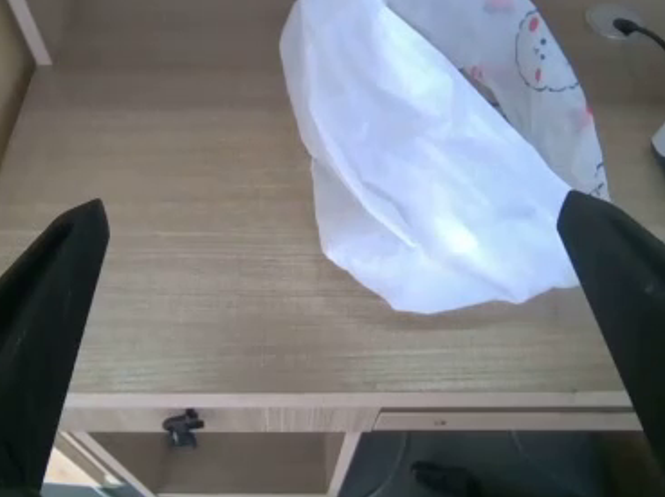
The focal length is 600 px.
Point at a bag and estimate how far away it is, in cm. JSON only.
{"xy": [438, 141], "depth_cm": 38.3}
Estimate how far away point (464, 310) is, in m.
0.426
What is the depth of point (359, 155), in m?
0.401
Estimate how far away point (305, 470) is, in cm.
92.4
